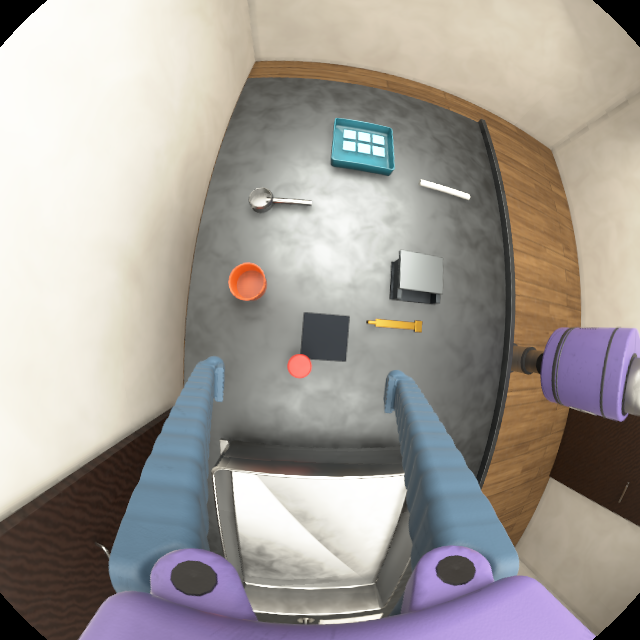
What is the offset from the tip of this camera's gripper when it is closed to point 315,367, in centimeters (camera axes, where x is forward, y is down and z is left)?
(25.4, 2.7, -0.8)

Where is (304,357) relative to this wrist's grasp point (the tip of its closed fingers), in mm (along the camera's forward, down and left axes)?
(199, -3, 13)

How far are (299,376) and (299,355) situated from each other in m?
0.04

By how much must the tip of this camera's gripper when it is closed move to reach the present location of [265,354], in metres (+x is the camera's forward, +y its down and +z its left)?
(0.246, -0.001, 0.101)

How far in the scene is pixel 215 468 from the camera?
0.40 meters

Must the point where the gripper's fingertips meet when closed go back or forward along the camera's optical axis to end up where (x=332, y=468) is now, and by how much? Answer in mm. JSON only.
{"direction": "forward", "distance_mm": 154}

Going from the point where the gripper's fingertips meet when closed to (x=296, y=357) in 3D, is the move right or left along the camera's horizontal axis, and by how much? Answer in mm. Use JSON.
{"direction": "left", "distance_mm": 28}

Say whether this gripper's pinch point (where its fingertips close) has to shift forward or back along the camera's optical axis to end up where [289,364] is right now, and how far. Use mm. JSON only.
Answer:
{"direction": "forward", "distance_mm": 197}

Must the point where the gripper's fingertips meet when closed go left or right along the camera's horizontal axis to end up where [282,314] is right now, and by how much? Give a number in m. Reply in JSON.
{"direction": "left", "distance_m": 0.063}

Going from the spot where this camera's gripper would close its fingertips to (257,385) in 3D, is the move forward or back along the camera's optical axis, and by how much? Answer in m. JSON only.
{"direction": "forward", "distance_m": 0.243}

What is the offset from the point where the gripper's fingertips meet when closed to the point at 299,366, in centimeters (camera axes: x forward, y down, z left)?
(19.8, 1.5, 2.3)

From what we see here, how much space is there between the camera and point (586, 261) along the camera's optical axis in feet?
5.19

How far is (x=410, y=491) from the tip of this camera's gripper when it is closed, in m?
0.21

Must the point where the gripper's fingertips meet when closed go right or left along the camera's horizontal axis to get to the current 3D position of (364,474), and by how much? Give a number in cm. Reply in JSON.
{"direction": "right", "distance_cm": 10.5}

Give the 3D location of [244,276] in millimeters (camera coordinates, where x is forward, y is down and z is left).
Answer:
(535, -96, 166)

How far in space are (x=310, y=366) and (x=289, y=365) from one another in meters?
0.04

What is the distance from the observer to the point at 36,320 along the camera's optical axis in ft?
1.19

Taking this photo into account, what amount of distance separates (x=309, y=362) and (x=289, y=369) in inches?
1.65

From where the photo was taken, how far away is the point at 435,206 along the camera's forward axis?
0.58 metres

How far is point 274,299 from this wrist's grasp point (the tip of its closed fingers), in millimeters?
288
